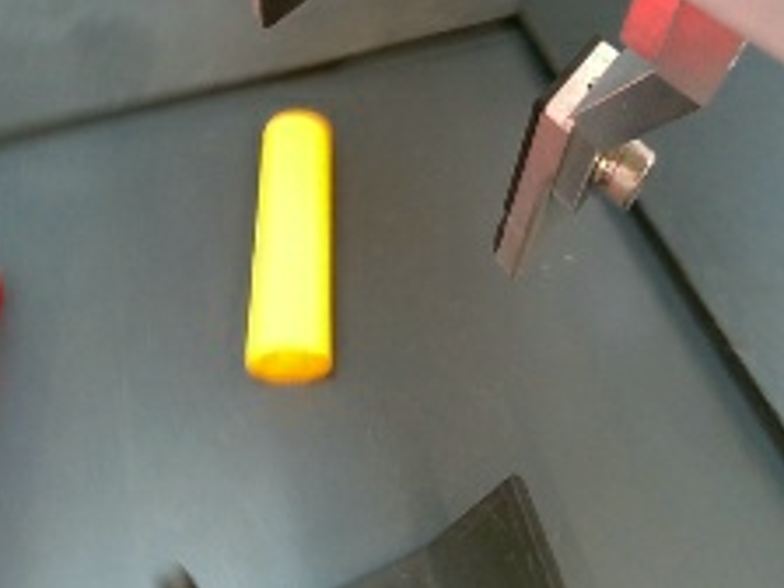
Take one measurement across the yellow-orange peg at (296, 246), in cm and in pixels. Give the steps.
True size ~ 3.2 cm
Opposite edges: (257, 246), (330, 246)
Size in pixels = 330 - 257 = 73 px
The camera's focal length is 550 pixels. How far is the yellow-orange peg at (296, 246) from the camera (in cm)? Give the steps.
Depth = focal length * true size / size in pixels = 550 * 3.2 / 73 = 24.1 cm
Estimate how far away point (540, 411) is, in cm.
22.7
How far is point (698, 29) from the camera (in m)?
0.085
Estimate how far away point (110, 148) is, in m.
0.292
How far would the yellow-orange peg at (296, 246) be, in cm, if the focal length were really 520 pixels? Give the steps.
Depth = focal length * true size / size in pixels = 520 * 3.2 / 73 = 22.8 cm
